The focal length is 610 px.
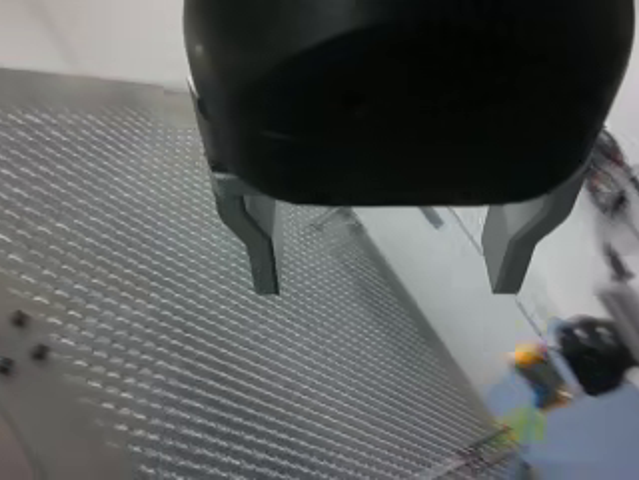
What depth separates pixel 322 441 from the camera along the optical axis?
64.0 cm

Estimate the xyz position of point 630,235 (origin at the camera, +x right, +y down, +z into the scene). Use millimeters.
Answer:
(730, -12, 1412)

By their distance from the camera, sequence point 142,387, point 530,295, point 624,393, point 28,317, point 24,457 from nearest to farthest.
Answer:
point 24,457 → point 28,317 → point 142,387 → point 624,393 → point 530,295

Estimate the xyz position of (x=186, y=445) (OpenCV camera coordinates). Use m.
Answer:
(-0.111, 0.171, 0.507)

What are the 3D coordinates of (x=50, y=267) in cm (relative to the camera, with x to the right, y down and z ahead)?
(-22.2, 2.2, 51.0)

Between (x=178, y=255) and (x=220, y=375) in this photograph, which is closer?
(x=220, y=375)

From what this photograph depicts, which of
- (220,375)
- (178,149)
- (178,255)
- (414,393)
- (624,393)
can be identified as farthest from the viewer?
(624,393)

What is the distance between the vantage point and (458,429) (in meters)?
0.890

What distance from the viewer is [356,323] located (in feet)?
2.758

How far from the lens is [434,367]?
94.7 centimetres

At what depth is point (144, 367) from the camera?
1.709 feet

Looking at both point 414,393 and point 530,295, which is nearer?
point 414,393

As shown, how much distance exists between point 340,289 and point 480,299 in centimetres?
67.7

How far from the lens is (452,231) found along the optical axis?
144.5 cm

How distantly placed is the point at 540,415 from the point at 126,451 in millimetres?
762

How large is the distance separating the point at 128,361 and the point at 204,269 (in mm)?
166

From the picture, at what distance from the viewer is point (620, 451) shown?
48.73 inches

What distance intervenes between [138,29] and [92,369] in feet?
4.881

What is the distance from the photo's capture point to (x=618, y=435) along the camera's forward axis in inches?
49.57

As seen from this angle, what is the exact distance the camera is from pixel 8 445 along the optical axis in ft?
1.316

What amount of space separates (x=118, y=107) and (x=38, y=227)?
0.236 metres

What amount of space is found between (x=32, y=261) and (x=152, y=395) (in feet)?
0.478

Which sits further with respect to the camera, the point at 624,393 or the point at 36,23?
the point at 36,23
